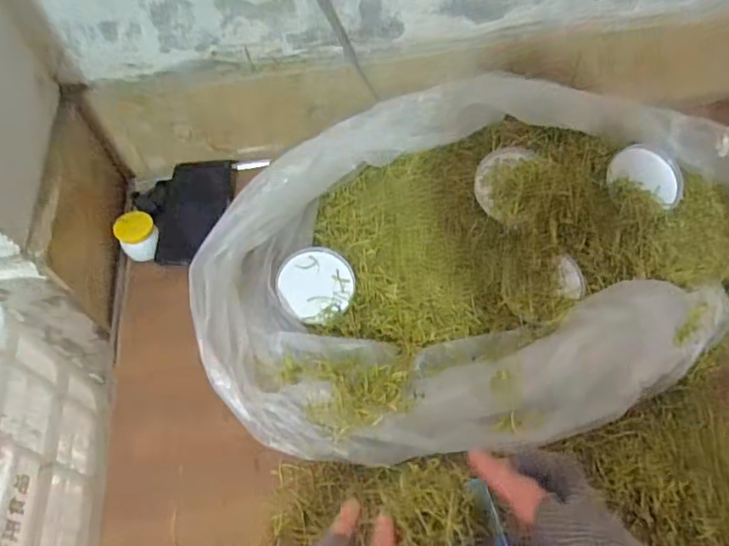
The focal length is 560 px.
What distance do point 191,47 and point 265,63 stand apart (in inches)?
3.37

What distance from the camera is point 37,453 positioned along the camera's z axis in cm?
53.1

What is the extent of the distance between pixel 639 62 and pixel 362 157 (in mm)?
452

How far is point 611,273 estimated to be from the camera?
581 mm

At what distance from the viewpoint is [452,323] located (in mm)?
592

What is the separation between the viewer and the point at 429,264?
613mm

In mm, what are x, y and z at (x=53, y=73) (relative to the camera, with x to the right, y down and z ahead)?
(-357, -231, 662)

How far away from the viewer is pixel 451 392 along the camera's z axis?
0.538 metres

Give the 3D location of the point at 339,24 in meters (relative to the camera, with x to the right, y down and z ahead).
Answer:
(-0.029, -0.294, 0.658)

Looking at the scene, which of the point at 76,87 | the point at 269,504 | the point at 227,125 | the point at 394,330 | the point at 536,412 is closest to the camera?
the point at 536,412

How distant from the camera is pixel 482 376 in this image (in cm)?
53.9

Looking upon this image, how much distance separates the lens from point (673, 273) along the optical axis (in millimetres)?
575

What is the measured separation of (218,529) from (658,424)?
444 mm

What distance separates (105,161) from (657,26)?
2.430 ft

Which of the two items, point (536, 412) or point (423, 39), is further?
point (423, 39)

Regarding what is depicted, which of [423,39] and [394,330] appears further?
[423,39]

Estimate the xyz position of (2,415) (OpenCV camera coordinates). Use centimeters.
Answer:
(-30.5, 12.1, 48.6)

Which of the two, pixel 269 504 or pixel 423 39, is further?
pixel 423 39

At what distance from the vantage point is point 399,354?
1.853ft

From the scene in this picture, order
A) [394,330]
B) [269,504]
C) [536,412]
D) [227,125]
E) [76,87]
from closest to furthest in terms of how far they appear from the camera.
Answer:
[536,412] < [269,504] < [394,330] < [76,87] < [227,125]

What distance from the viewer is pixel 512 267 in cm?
58.8

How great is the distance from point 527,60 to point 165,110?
0.470 m

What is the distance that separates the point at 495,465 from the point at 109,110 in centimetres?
61.9
